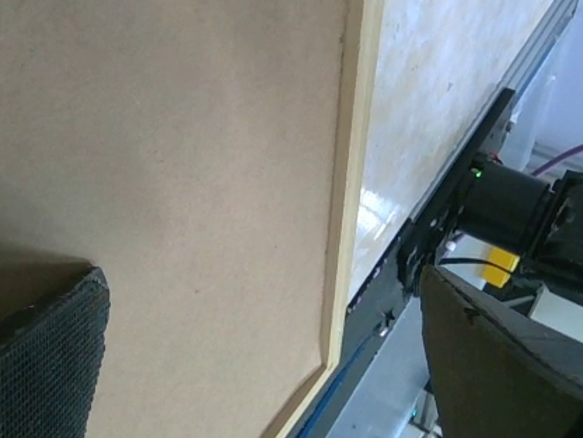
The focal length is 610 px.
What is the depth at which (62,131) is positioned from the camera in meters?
0.127

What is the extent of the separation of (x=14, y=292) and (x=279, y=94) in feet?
0.342

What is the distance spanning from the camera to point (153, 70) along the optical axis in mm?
143

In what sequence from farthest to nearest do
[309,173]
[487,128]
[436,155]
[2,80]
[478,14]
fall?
[487,128] > [436,155] > [478,14] > [309,173] > [2,80]

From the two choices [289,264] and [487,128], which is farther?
[487,128]

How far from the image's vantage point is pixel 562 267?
44.3cm

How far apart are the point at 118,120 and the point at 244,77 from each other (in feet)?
0.162

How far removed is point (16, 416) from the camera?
0.093 m

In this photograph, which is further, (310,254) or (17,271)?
(310,254)

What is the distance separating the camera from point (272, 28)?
0.588 ft

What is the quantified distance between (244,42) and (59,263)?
0.079 m

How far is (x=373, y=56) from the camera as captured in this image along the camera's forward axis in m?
0.244

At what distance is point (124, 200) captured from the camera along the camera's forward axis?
153mm

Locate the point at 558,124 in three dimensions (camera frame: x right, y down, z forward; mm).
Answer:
(346, -124, 800)

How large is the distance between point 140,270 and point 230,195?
41 millimetres

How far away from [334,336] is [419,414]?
672 millimetres

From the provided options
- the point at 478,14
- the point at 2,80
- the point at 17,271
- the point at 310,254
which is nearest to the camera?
the point at 2,80

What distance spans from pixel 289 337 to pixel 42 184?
0.617ft

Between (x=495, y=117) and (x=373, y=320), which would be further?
(x=495, y=117)

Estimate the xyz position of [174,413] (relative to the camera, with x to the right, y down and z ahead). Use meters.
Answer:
(-0.044, 0.072, 0.224)

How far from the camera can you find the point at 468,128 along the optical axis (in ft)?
1.550

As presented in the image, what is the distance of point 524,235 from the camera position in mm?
462

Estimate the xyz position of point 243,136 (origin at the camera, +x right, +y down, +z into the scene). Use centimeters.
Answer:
(-1.6, -2.6, 19.0)
